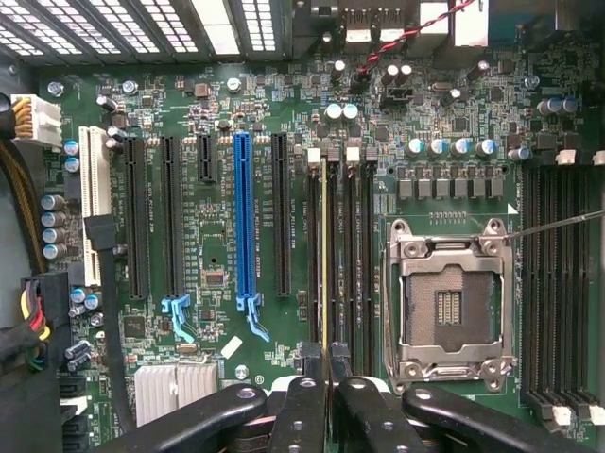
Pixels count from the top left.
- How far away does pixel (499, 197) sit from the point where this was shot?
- That's 21.5 centimetres.
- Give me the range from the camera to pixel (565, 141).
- Approximately 21.0 centimetres.
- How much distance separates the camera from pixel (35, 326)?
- About 16.5 centimetres.
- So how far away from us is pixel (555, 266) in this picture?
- It's about 21.6 centimetres away.
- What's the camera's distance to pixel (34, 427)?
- I'd say 17.4 centimetres.
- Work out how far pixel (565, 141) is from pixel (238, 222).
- ~19.1 centimetres
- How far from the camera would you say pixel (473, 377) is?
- 21.4 centimetres from the camera.
